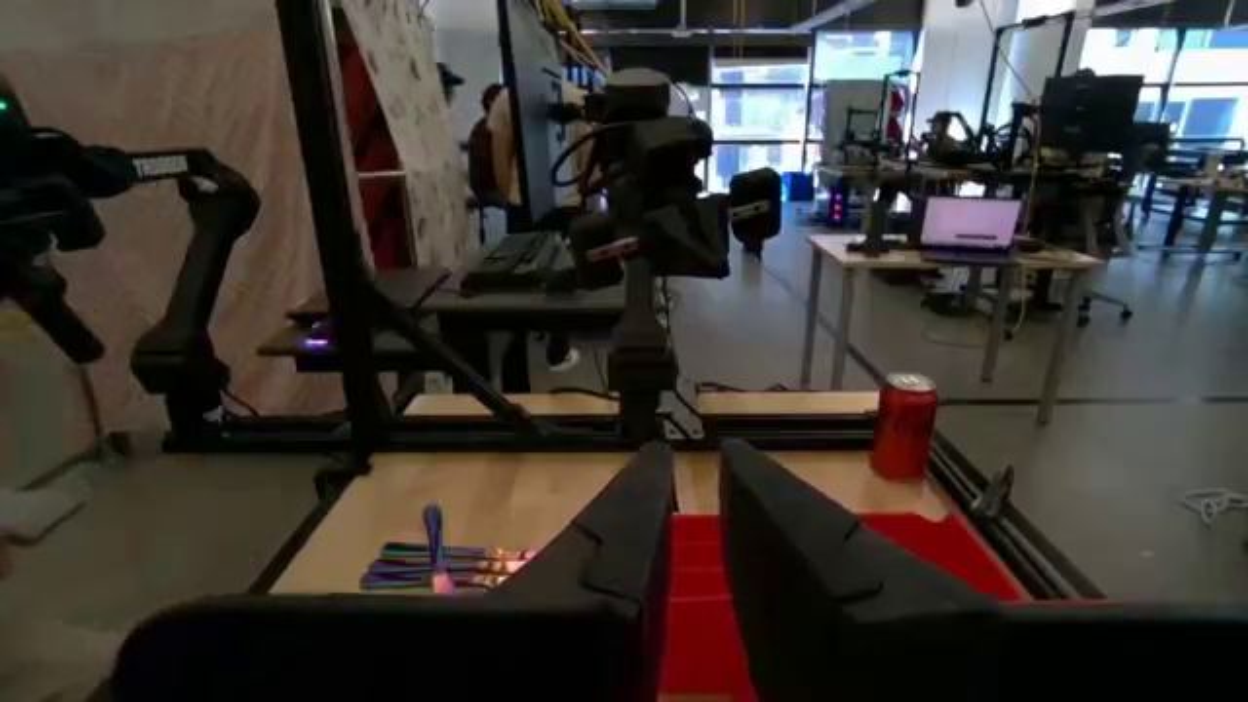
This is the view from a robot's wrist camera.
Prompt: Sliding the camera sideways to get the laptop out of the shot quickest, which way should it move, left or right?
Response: left

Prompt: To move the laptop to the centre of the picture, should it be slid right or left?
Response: left

